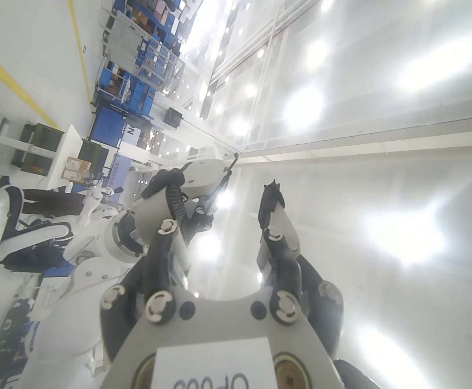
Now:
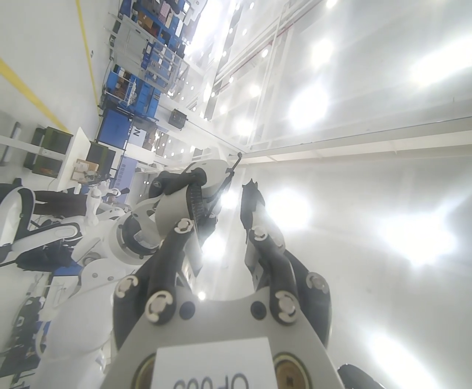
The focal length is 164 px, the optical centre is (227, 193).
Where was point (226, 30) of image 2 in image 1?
[222, 29]
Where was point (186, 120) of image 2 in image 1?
[182, 119]
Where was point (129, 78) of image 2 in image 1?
[123, 75]
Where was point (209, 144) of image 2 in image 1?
[204, 144]
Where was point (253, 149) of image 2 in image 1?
[249, 148]
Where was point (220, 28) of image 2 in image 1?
[216, 27]
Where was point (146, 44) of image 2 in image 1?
[141, 40]
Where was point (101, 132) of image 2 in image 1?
[94, 129]
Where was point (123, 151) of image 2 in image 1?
[116, 149]
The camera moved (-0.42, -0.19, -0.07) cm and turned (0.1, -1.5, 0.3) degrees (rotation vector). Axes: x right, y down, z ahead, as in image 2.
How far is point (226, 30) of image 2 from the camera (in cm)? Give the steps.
Same point in image 1: (222, 29)
Lens distortion: small
Corrected for the turn = (222, 29) rotated by (-0.1, 1.5, -0.3) degrees = (225, 30)
Shift in x = 225 − 226 = -1 px, too small to triangulate
Depth by eye ≈ 537.2 cm
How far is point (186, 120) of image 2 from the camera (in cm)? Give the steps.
Same point in image 1: (182, 119)
Lens distortion: small
Corrected for the turn = (182, 119) rotated by (-0.1, 1.5, -0.3) degrees = (186, 120)
Shift in x = 186 − 186 = 0 px, too small to triangulate
Depth by eye ≈ 615.5 cm
